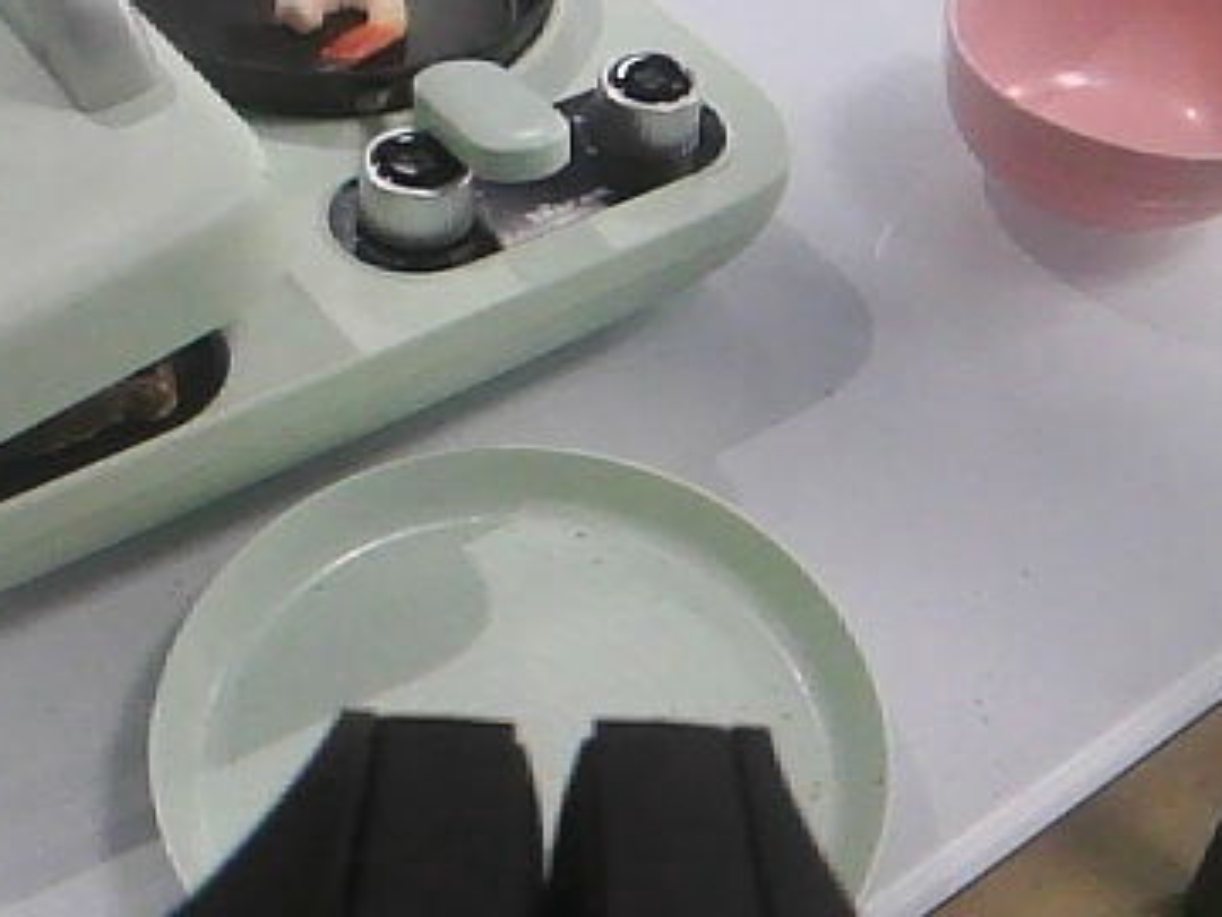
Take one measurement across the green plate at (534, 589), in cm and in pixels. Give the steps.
True size ~ 18.3 cm
Edge pixels: (164, 668), (867, 671)
Size in pixels = sqrt((867 - 164)**2 + (671 - 668)**2) = 703 px
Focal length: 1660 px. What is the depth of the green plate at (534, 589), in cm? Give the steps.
Distance = focal length * true size / size in pixels = 1660 * 18.3 / 703 = 43.2 cm
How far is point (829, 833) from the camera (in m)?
0.420
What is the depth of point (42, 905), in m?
0.403
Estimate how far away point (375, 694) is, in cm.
44.2
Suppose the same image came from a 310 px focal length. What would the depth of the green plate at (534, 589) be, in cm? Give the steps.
Distance = focal length * true size / size in pixels = 310 * 18.3 / 703 = 8.1 cm
